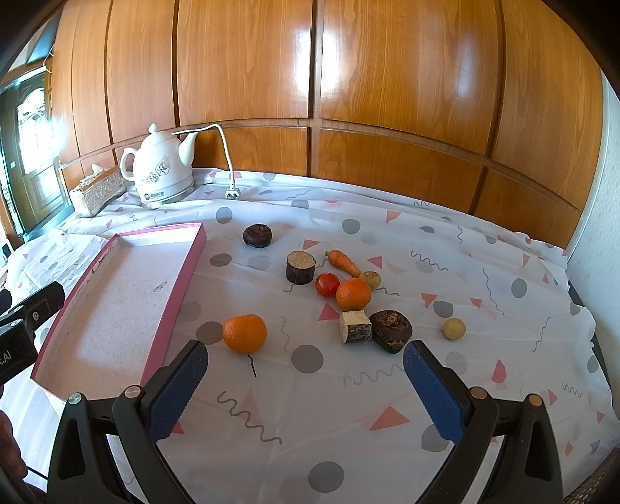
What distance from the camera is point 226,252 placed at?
33.5 centimetres

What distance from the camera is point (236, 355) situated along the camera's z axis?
0.705 ft

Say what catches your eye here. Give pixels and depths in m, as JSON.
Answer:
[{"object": "wall", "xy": [388, 97], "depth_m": 0.355}, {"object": "table", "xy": [426, 233], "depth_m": 0.374}]

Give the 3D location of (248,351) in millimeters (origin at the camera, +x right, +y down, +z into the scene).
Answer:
(-52, 72, 203)

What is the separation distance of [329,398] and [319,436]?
0.122 feet

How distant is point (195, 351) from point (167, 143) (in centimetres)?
53.2

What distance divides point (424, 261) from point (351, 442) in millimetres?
292

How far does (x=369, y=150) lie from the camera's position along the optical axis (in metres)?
0.442

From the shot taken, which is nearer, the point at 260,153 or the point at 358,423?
the point at 358,423

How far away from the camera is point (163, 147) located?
414 millimetres

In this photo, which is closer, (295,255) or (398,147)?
(295,255)

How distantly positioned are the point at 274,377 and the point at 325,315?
9.4cm

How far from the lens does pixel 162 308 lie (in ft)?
0.804

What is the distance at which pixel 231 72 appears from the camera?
0.386 metres

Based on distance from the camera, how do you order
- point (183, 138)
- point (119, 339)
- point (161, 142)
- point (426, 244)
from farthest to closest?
point (183, 138) → point (161, 142) → point (426, 244) → point (119, 339)

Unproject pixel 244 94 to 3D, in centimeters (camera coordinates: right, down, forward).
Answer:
(-13.7, -40.1, 41.9)

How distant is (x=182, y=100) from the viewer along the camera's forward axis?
449 mm

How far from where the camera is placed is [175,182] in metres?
0.465
